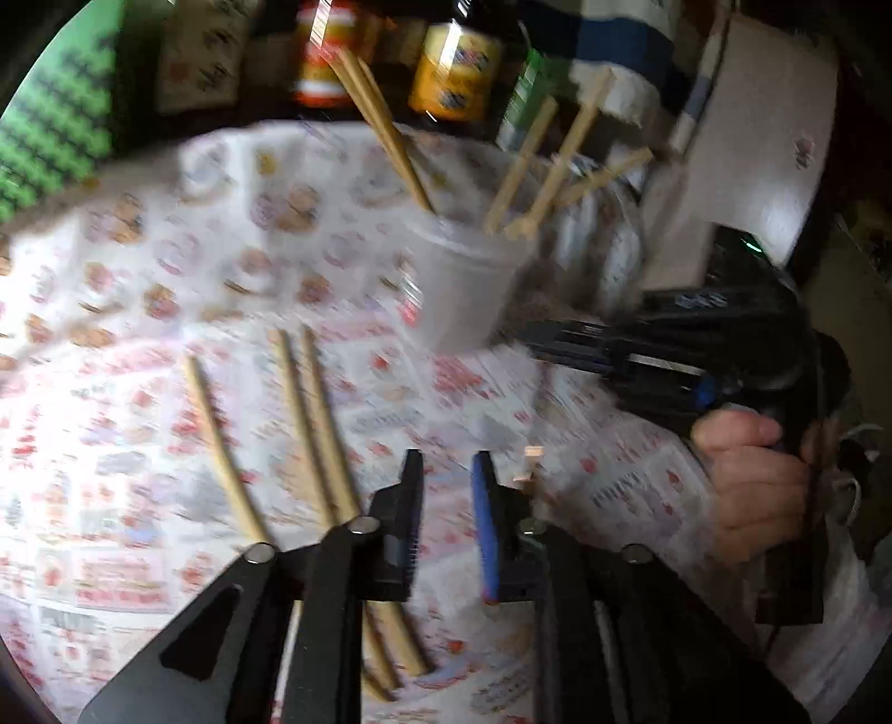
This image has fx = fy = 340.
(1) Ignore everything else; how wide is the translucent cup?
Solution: About 3.1 in
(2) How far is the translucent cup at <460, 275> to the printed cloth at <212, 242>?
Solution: About 6.9 in
